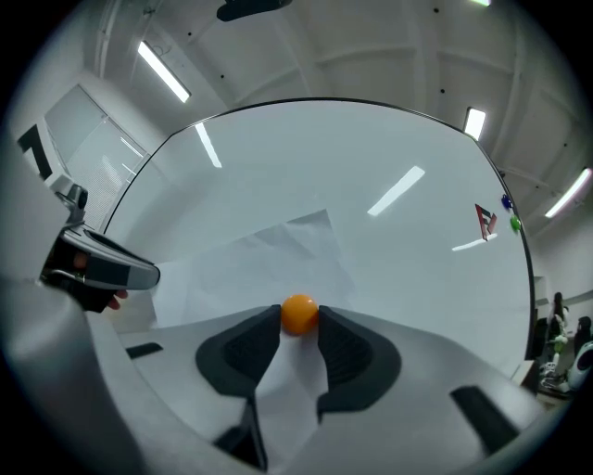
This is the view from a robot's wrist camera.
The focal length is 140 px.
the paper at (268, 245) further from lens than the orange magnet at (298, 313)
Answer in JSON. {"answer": true}
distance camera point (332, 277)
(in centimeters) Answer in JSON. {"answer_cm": 11.3}
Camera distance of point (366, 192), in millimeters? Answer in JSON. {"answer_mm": 143}
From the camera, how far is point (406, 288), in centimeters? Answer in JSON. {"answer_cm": 9.8}
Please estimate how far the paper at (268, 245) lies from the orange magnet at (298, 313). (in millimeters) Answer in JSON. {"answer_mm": 68}
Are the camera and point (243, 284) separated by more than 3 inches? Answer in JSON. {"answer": true}
